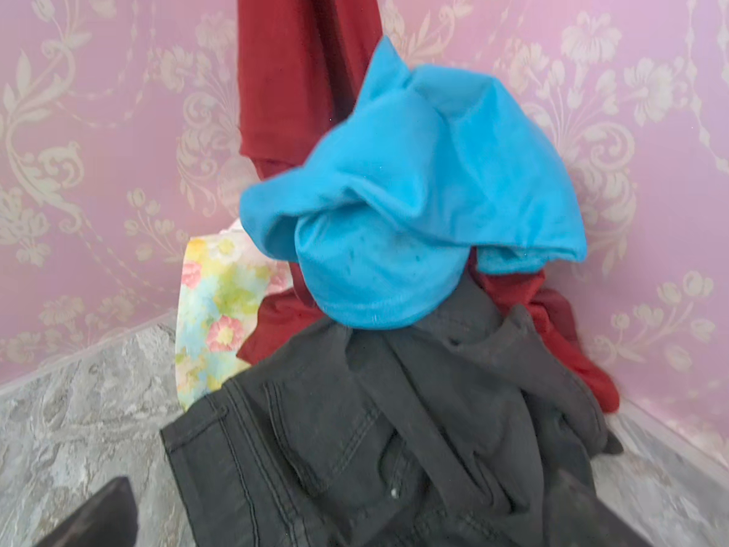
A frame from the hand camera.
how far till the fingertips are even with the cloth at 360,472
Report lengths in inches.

6.5 inches

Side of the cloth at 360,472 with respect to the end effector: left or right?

right

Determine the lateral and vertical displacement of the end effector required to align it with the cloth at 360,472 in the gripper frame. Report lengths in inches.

right: 0.9 inches, down: 8.0 inches

